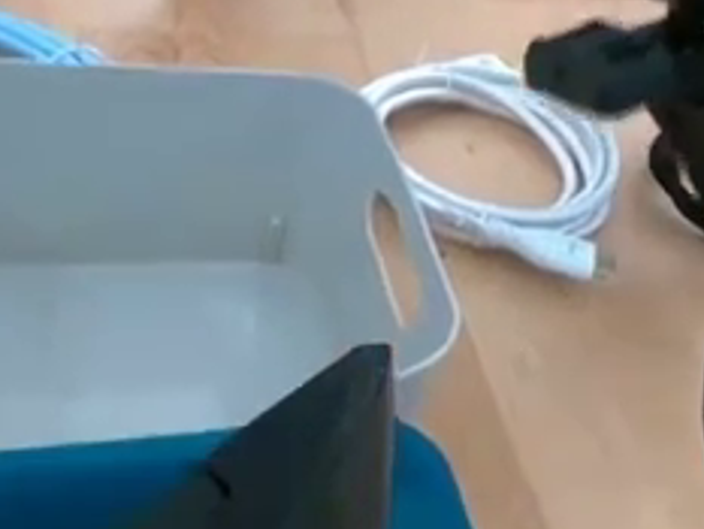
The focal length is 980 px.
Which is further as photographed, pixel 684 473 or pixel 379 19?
pixel 379 19

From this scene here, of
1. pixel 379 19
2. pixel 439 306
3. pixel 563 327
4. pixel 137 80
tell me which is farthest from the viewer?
pixel 379 19

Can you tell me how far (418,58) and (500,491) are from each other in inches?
11.14

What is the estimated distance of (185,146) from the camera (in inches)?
13.37

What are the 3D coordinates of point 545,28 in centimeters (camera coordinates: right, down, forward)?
(12.0, -14.5, 58.8)

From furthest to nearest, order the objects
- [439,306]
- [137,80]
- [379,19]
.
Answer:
1. [379,19]
2. [137,80]
3. [439,306]

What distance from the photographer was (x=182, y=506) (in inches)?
2.73

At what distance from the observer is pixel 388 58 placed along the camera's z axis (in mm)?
526

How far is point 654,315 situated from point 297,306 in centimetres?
14.9

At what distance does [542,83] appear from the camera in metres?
0.368

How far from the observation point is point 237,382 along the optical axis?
334 millimetres

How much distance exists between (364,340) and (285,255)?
0.218 ft

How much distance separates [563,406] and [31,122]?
0.673 ft

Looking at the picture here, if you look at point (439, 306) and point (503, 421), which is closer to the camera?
point (439, 306)

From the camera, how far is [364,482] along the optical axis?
3.41 inches

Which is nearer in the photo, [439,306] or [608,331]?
[439,306]

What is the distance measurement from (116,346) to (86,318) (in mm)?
16

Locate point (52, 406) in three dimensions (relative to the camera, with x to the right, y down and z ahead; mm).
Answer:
(-91, 44, 316)

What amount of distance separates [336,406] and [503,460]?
0.828 feet

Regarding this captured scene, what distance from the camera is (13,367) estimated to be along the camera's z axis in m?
0.324

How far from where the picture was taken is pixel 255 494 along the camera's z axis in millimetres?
71

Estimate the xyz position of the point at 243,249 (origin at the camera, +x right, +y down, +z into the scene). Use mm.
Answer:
(-40, -6, 373)

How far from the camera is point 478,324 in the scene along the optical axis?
0.377 metres
